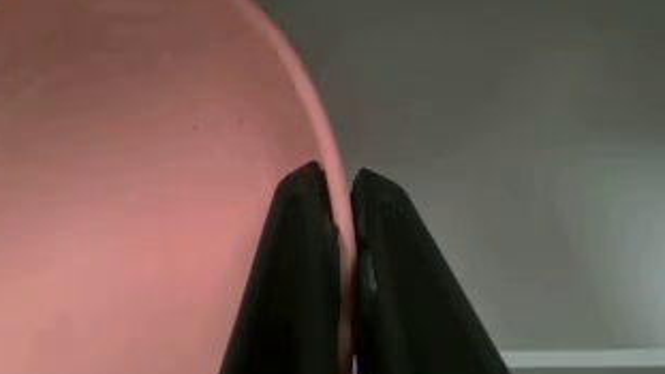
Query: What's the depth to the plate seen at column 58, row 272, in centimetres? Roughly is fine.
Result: 16
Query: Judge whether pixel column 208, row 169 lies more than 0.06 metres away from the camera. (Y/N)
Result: Y
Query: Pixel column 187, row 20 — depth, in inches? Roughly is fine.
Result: 6
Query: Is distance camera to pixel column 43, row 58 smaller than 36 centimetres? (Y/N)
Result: Y
